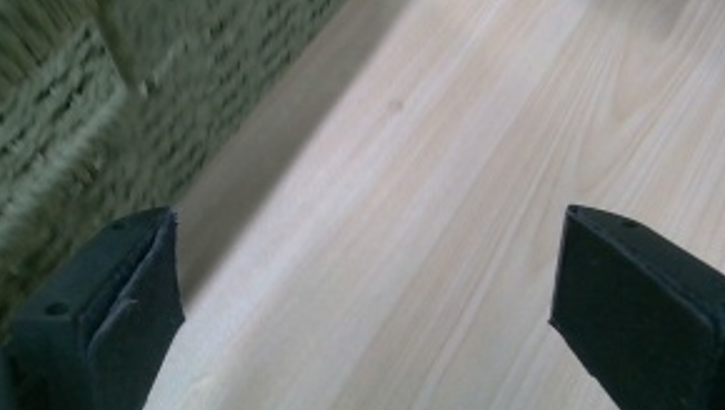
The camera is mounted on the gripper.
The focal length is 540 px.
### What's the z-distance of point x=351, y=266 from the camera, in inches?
around 7.6 inches

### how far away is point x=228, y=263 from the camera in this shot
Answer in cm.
around 18.3 centimeters

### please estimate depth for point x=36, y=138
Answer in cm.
around 17.6 centimeters

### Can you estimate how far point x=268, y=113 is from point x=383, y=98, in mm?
around 47 millimeters

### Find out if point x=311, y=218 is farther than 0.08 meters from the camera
yes

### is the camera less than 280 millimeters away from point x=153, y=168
yes

